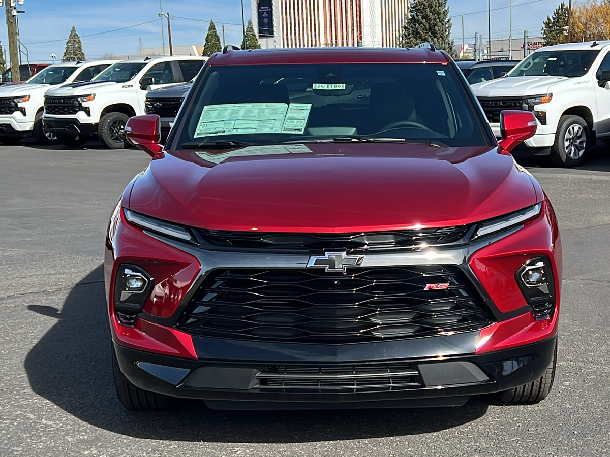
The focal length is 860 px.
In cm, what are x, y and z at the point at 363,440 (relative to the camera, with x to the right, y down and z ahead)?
(24, 87, 350)

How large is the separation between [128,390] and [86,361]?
103 cm

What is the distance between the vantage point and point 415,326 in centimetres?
315

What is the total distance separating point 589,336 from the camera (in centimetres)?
485

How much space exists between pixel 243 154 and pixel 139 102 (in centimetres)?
1557

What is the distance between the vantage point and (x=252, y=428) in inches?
143

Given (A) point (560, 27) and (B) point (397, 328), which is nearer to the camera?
(B) point (397, 328)

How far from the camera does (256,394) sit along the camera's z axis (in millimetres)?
3172

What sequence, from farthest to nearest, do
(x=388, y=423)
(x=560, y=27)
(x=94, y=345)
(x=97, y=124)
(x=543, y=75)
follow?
(x=560, y=27), (x=97, y=124), (x=543, y=75), (x=94, y=345), (x=388, y=423)

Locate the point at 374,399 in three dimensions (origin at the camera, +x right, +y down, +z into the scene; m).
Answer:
(0.26, 0.63, 3.17)

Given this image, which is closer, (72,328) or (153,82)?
(72,328)

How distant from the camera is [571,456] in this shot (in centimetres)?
330

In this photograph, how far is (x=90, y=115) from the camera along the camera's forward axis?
18.6 m

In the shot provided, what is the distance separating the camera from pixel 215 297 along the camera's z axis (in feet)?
10.4

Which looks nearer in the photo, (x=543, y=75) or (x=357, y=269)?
(x=357, y=269)

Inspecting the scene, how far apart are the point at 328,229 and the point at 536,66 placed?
1253 cm

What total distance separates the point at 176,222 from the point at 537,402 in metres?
1.80

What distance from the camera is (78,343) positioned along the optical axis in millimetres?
4948

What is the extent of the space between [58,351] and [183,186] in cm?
176

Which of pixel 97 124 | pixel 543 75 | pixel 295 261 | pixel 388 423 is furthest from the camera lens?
pixel 97 124

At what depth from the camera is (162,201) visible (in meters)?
3.44

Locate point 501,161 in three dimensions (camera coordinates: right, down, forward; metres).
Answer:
(0.92, -0.31, 3.95)

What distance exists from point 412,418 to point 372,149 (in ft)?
4.28
